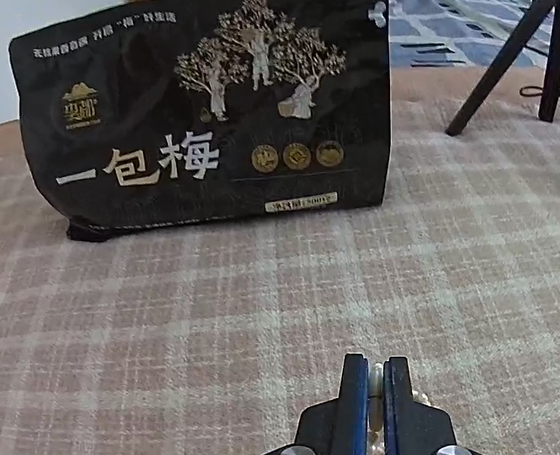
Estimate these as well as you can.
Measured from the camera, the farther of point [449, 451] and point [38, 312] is point [38, 312].
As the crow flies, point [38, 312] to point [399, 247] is 23 cm.
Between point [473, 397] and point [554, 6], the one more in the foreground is point [473, 397].
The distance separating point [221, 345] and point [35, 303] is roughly 14 cm.
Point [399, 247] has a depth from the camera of 26 cm.
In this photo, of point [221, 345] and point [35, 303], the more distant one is point [35, 303].
